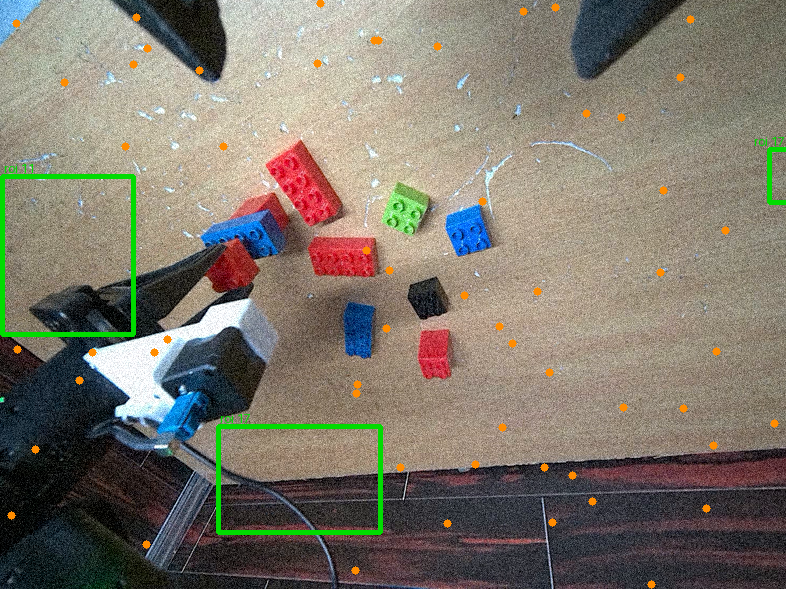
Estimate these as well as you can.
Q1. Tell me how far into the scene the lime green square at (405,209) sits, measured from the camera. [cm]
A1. 30.7 cm.

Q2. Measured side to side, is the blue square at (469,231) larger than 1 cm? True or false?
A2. True.

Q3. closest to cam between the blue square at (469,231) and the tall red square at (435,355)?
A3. The blue square.

